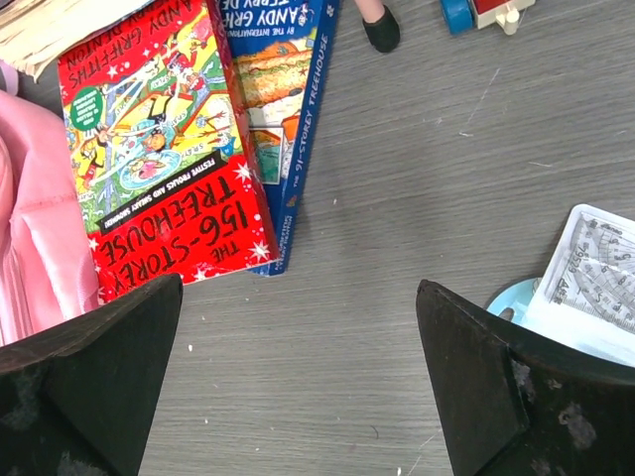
> Give me the depth of the point at [150, 437]. Give it in cm. Leave out the unit.
37.5
> Measure the straight-line distance from the point at [150, 437] to the blue book seen at [278, 99]. Give it in cm. Leave out the unit.
31.0
> dist the point at [102, 159] to the point at [231, 397]? Give it in cm. Leave out the unit.
20.6
> Distance of the blue book seen at [278, 99] from the lens? Give it in cm. Leave out the unit.
28.9
> Is the point at [102, 159] less than 60 cm out from the lens? Reply YES or NO.
YES
